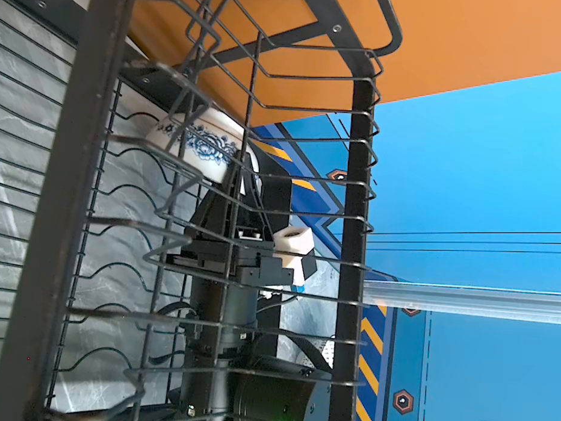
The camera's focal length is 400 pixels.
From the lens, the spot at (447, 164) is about 51.9 centimeters away.
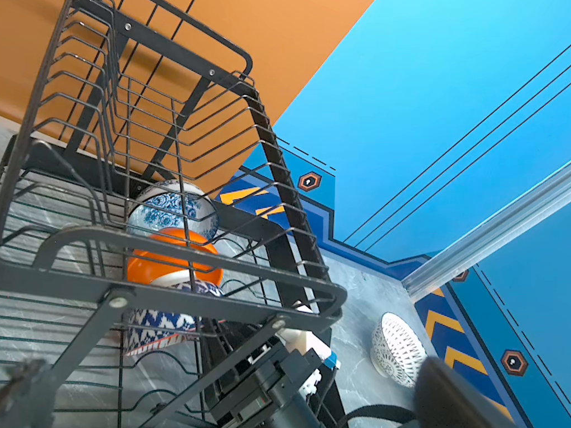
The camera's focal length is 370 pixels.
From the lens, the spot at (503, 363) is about 85.5 centimeters away.
